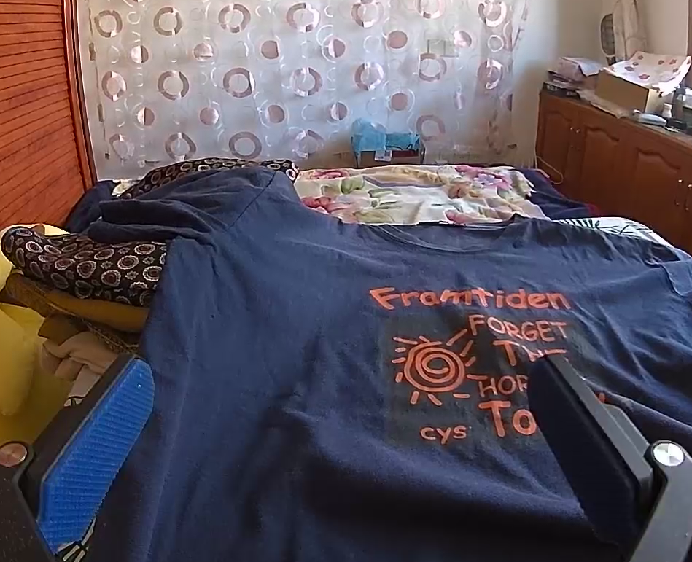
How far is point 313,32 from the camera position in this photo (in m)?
1.825

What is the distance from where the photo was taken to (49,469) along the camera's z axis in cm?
6.5

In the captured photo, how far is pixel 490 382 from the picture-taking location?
1.023 feet

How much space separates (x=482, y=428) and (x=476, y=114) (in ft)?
6.886

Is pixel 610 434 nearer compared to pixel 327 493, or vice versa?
pixel 610 434

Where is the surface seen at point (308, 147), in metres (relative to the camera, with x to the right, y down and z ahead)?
(-0.183, -0.641, 2.103)

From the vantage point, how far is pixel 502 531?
213 millimetres

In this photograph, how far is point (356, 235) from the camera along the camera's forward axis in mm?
497

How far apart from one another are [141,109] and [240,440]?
2.083 meters

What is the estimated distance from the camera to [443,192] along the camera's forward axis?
133.3cm

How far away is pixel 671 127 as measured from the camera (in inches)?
54.55

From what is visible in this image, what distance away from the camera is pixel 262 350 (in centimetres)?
32.9

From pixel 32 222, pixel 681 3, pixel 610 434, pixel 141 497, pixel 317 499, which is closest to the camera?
pixel 610 434

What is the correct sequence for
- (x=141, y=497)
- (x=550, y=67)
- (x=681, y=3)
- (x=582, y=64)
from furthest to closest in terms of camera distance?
(x=550, y=67), (x=582, y=64), (x=681, y=3), (x=141, y=497)

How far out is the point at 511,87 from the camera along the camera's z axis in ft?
6.622

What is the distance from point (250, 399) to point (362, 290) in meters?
0.154

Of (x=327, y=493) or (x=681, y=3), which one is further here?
(x=681, y=3)

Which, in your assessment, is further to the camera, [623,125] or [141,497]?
[623,125]

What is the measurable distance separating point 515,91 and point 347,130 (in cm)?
89.8

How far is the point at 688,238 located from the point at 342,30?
170.2 cm

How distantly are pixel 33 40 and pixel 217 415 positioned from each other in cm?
104.9

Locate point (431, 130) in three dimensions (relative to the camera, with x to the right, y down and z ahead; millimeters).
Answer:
(424, -733, 2105)

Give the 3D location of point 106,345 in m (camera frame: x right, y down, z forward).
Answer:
(-0.180, 0.053, 0.306)
